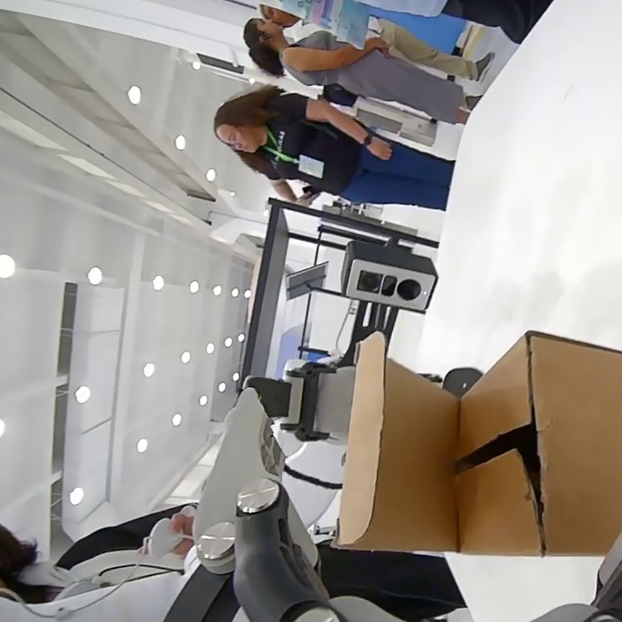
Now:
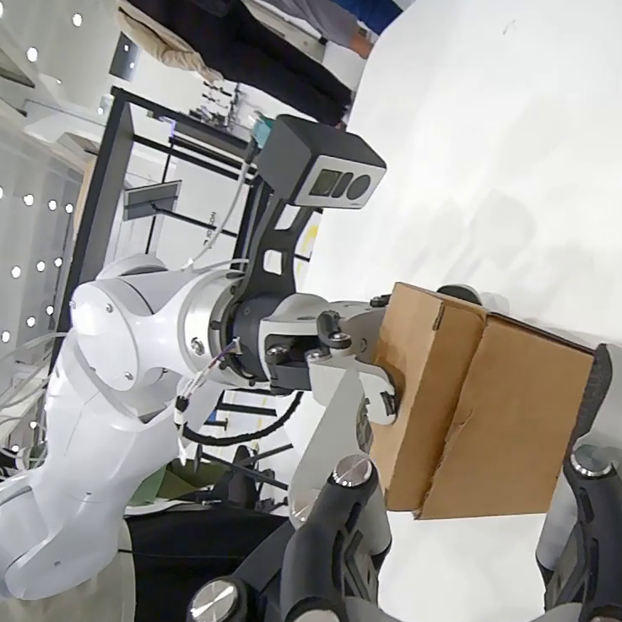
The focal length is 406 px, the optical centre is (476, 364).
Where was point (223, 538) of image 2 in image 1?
[364, 575]
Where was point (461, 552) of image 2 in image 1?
[550, 599]
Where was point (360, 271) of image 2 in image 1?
[462, 328]
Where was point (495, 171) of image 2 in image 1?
[564, 226]
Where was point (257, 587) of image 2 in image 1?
on the gripper
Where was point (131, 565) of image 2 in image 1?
hidden
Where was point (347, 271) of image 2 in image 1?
[452, 328]
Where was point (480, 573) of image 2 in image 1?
hidden
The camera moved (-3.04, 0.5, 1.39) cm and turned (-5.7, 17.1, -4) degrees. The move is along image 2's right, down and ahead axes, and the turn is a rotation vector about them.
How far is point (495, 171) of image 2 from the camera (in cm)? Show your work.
Same point in image 1: (564, 226)
Lens distortion: small
Without the rotation = (564, 226) rotated by (5.7, -17.1, 4) degrees = (453, 185)
Shift in x = 453 - 495 = -42 px
Pixels from centre = 453 - 476 = -23 px
Depth = (focal length × move right - pixels from centre × move ahead) / shift = (406 × (-3.04) - (-23) × 1.39) / (-42) = (-1234.24 - (-31.97)) / (-42) = -1202.27 / (-42) = 28.6 cm
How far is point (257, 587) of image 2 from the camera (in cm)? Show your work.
Same point in image 1: it moves with the camera, so can't triangulate
Estimated depth ≈ 7.2 cm
